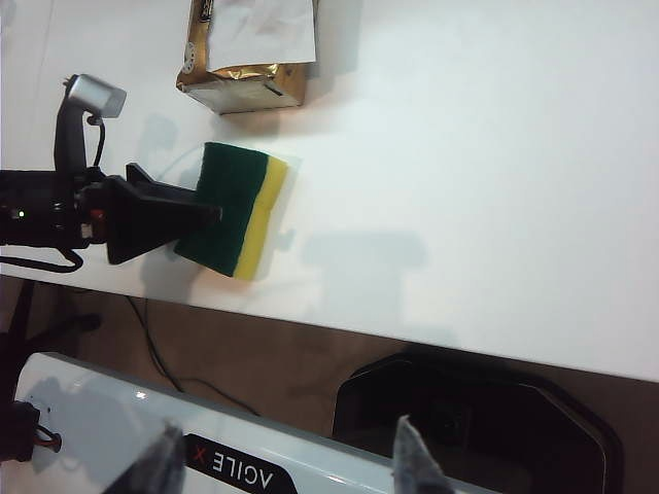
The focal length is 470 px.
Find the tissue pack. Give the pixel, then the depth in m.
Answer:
(247, 53), 0.352 m

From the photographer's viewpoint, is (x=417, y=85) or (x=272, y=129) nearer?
(x=417, y=85)

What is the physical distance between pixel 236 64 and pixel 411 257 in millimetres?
195

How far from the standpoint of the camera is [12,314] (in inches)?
83.01

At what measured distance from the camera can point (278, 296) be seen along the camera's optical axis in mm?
377

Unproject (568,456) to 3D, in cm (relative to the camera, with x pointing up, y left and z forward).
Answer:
(-37.1, -41.0, 82.6)

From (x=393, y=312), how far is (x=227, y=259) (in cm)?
13.8

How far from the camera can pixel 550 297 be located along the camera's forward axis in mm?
274

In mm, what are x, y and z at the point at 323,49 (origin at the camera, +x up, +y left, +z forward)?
(161, 10, 386)

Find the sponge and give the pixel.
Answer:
(237, 211)

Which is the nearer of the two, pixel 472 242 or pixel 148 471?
pixel 148 471

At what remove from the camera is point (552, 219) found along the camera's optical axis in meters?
0.279

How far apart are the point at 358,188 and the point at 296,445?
199 millimetres

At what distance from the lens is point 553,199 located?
0.281 metres

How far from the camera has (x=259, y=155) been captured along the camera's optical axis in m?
0.376

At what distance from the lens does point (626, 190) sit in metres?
0.262

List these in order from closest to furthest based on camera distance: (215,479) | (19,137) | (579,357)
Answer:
(579,357), (215,479), (19,137)

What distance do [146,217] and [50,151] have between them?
0.348m

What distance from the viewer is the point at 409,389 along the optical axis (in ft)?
3.310
